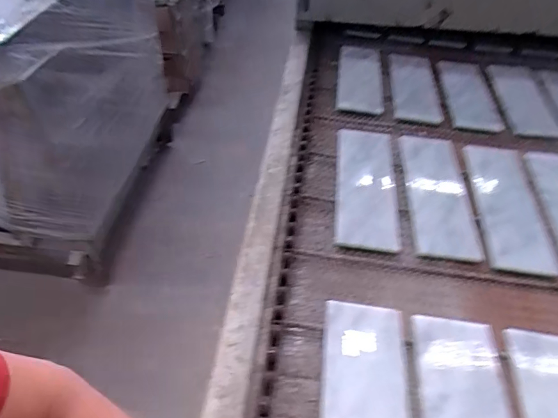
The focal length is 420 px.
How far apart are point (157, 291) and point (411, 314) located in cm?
107.0

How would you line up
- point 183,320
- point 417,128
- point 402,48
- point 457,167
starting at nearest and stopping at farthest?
point 457,167
point 417,128
point 402,48
point 183,320

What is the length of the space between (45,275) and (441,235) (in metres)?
1.381

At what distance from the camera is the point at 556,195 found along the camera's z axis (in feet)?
2.573

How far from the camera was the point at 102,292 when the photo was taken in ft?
4.779

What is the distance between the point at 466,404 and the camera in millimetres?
511

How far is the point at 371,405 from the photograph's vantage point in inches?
19.28

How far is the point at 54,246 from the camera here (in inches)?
51.22

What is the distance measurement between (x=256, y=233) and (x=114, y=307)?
99.3 cm

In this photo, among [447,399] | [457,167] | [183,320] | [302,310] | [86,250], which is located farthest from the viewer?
[183,320]

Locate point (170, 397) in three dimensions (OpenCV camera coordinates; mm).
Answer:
(-350, 611, 1342)

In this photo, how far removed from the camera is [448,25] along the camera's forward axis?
118.8 cm

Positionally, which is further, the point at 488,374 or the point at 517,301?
the point at 517,301

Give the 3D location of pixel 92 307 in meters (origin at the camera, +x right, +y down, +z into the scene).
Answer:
(-0.651, 0.345, 1.451)

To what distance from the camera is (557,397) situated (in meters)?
0.530

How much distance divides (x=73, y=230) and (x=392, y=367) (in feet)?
3.405

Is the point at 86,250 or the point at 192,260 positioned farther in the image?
the point at 192,260

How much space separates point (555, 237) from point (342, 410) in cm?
50.3

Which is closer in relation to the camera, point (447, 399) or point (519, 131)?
point (447, 399)

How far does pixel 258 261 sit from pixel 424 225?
29.7 cm

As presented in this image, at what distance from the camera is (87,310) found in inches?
57.10

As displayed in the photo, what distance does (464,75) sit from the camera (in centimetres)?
110.4

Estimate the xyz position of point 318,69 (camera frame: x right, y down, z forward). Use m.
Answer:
(0.096, -0.337, 1.001)
